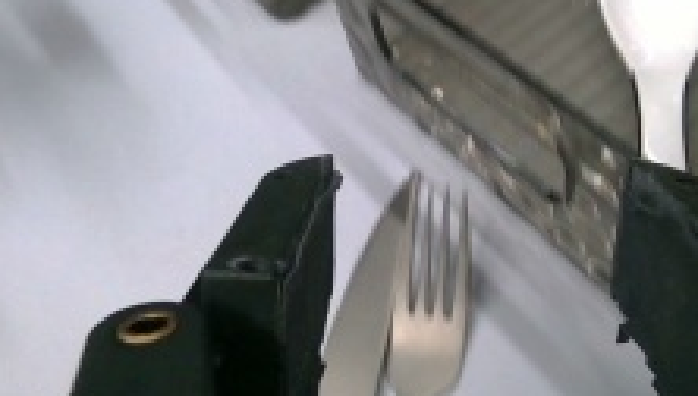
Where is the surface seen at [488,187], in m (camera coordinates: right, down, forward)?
(0.048, -0.004, 0.229)

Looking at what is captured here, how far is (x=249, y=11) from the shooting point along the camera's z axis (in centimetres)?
30.8

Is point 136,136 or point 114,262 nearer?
point 114,262

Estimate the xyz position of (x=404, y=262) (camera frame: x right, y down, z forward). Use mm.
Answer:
(18, 21, 222)

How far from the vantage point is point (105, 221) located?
264 millimetres

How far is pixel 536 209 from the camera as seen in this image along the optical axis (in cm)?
20.5

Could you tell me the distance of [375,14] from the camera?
0.696ft

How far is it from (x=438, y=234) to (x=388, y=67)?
5.9 centimetres

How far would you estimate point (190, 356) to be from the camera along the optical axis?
6.4cm

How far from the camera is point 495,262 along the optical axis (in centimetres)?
21.6

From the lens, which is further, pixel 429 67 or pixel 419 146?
pixel 419 146

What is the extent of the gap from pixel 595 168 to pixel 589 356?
0.066m

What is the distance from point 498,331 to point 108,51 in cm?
21.7

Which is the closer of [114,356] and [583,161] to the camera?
[114,356]

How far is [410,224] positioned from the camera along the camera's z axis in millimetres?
229

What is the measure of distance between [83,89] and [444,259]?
7.18 inches

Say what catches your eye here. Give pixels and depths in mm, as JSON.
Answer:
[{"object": "spoon", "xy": [655, 1], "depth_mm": 232}, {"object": "fork", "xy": [429, 300], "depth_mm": 215}, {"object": "knife", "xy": [356, 331], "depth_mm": 214}]

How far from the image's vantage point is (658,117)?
0.689 feet
